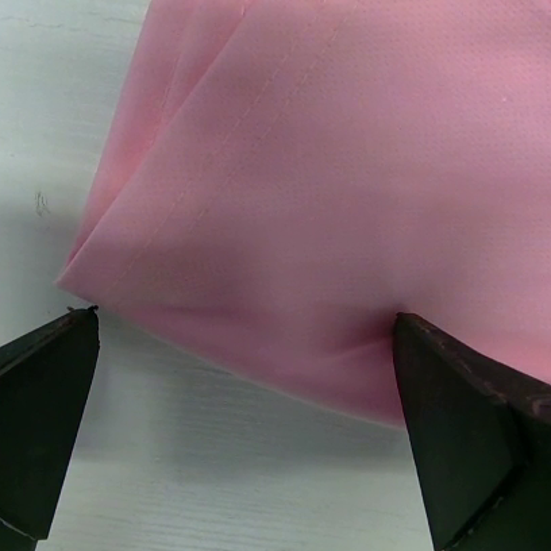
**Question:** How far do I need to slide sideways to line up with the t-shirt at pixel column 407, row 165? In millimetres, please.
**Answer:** right: 42 millimetres

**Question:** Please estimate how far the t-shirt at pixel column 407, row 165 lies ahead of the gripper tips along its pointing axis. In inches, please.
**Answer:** 0.9 inches

